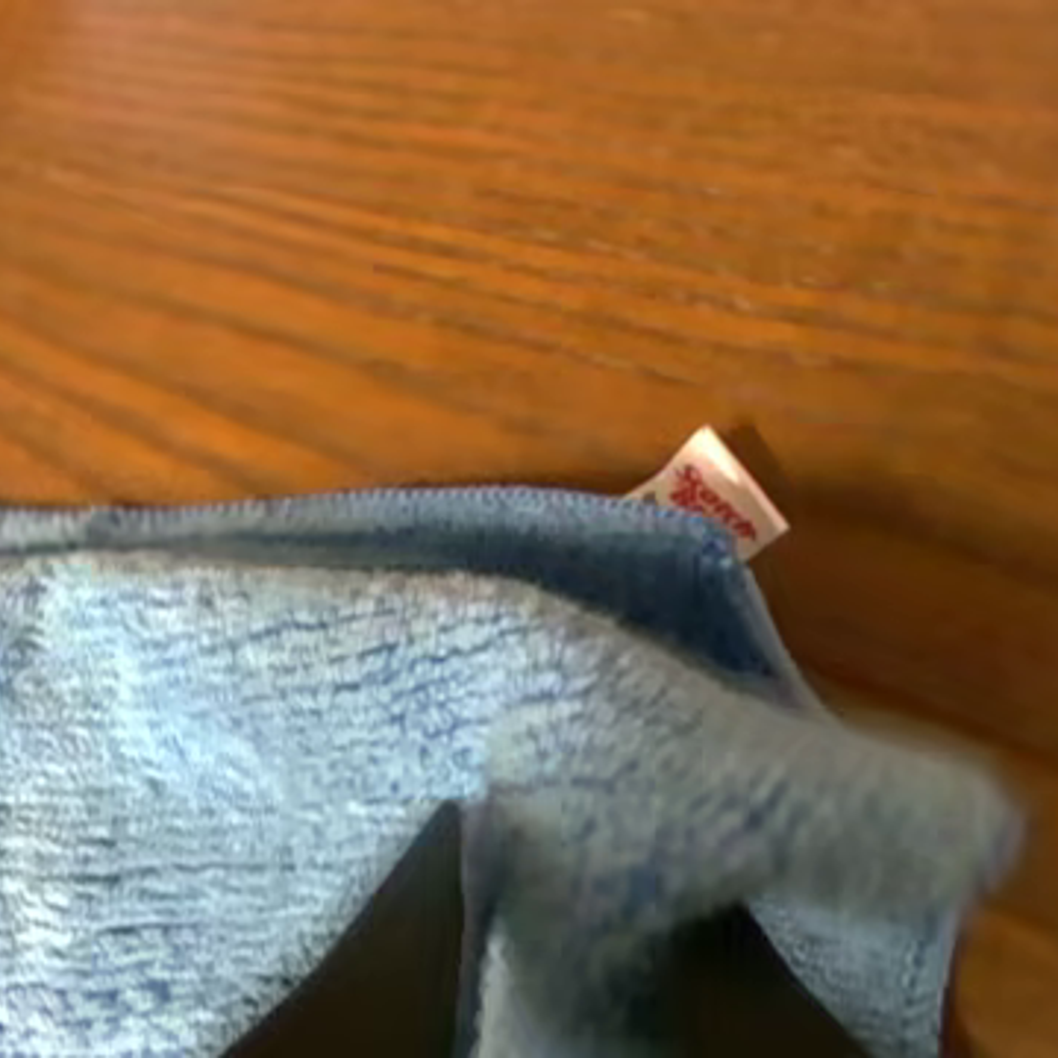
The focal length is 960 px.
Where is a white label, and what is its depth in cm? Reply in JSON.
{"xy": [709, 486], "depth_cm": 15.6}
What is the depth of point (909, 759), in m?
0.131
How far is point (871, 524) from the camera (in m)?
0.146
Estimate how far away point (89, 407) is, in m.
0.201
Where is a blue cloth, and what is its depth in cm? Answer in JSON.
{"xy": [48, 750], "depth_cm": 16.9}
